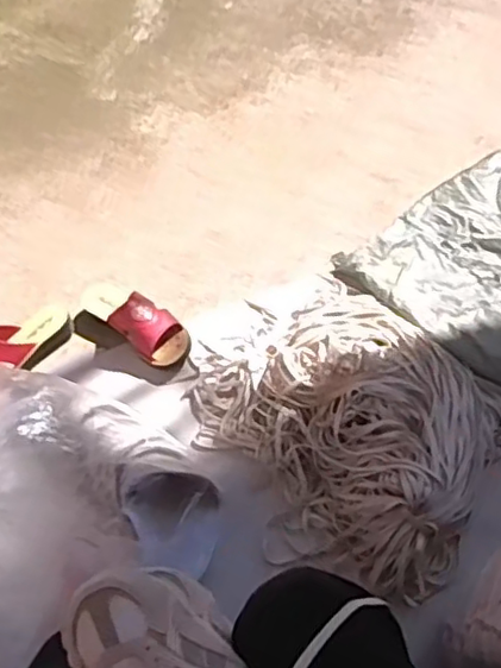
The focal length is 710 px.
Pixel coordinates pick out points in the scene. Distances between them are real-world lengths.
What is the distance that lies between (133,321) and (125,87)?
2.410ft

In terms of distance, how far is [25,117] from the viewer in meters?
1.68

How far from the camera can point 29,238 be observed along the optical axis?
1.43 m

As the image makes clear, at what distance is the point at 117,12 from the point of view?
6.144 ft

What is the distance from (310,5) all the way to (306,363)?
1085 mm

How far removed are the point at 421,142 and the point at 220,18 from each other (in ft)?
2.09

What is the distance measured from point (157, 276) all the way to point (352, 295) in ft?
1.19

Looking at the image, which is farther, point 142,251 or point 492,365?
point 142,251

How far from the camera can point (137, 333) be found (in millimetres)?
1166

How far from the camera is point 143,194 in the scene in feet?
4.77

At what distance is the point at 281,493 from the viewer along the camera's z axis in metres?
1.00

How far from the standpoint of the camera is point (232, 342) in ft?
3.92

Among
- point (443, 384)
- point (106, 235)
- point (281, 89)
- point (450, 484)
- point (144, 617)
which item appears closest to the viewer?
point (144, 617)

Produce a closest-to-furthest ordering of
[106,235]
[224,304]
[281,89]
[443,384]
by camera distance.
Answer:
[443,384], [224,304], [106,235], [281,89]

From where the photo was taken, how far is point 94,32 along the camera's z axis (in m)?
1.83

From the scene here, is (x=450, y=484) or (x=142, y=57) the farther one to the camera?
(x=142, y=57)

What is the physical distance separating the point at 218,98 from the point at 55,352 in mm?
694

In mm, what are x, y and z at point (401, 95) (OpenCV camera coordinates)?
(320, -484, 1552)

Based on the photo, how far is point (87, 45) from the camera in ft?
5.94

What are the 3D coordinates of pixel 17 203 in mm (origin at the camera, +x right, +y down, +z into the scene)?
(-446, -241, 1498)

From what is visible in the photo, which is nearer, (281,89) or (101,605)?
(101,605)

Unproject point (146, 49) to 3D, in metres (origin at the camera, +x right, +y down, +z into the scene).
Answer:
(-0.223, -0.625, 1.760)

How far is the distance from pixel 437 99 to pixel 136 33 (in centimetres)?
72.5
